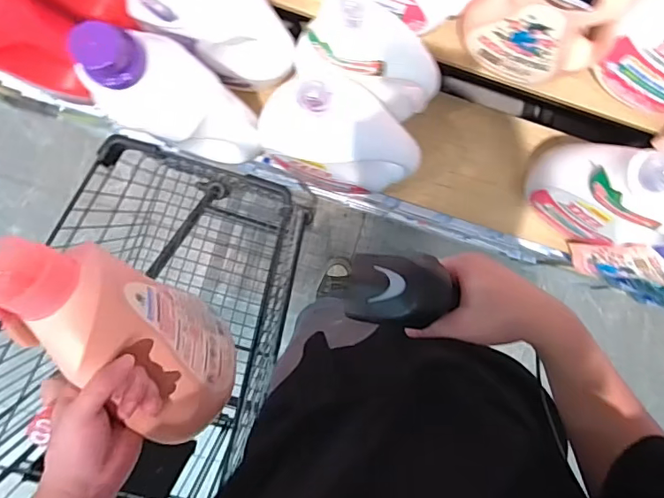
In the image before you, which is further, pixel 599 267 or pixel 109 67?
pixel 599 267

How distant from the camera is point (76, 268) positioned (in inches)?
19.51

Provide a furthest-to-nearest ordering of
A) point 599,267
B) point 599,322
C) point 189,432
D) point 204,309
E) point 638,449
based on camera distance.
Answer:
1. point 599,322
2. point 599,267
3. point 204,309
4. point 189,432
5. point 638,449

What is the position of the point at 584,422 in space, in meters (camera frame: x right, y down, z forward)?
(0.213, 0.144, 0.405)

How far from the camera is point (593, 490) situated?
16.22 inches

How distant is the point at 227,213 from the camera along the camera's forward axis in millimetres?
1170

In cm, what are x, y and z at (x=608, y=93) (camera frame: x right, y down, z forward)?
(41.2, -23.1, 67.1)

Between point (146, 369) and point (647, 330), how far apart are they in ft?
5.382

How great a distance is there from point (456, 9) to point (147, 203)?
2.496 feet

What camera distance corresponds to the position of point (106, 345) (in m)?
0.506

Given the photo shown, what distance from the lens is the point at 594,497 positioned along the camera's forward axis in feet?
1.350

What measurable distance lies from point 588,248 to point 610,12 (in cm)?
40.1

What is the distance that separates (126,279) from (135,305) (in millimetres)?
28

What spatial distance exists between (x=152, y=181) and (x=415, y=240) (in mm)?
773

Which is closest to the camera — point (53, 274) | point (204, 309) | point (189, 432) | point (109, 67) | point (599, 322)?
point (53, 274)

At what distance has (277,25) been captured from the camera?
2.195 feet

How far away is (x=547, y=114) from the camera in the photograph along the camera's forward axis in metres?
1.582

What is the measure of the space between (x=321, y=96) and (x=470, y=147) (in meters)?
0.398

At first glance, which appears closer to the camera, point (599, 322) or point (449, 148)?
point (449, 148)

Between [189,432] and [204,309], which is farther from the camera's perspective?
[204,309]

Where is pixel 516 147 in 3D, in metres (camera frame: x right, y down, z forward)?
(0.326, -0.179, 0.825)

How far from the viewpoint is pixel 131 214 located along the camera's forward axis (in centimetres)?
109.1

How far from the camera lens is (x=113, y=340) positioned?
51.2cm
